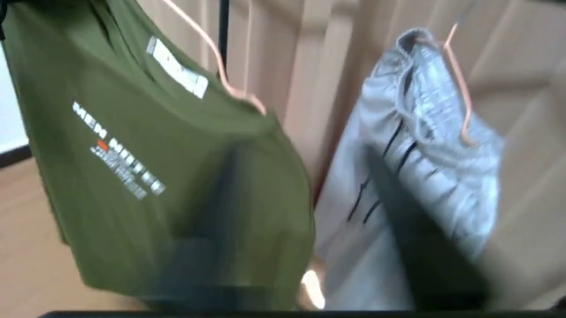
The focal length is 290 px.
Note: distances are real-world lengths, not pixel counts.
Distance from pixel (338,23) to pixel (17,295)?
Roughly 53.7 in.
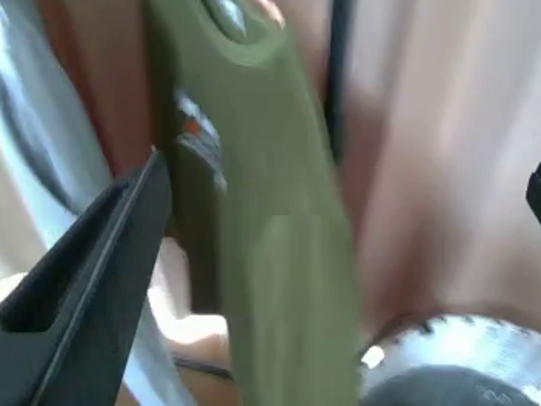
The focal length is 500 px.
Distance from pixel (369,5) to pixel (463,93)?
Roughly 6.3 in.
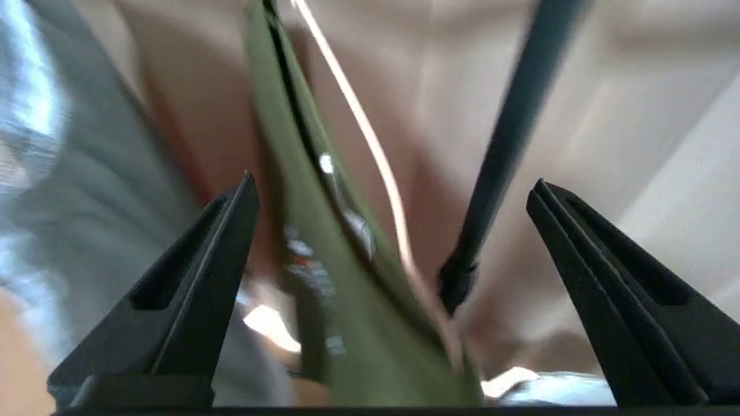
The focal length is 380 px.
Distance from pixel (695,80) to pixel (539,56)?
Roughly 11.6 in.
